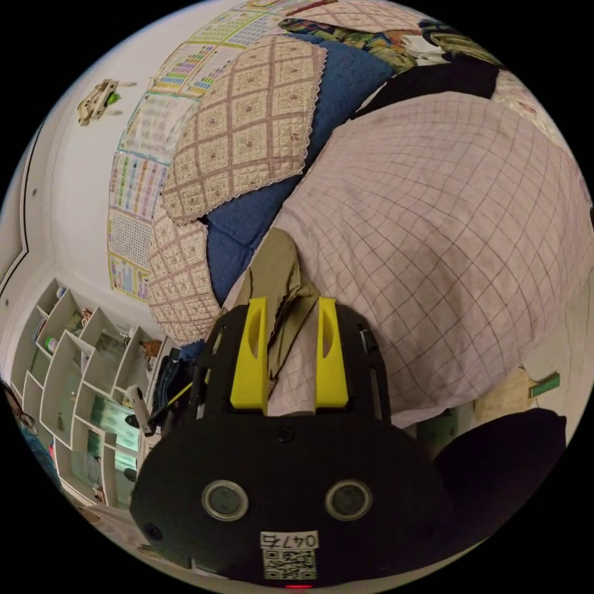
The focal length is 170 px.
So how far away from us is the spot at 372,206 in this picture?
Maybe 16.6 cm.

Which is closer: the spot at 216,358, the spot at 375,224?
The spot at 216,358 is closer.

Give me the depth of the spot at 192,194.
The depth is 55.3 cm.

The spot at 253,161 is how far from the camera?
44.6 cm, roughly.

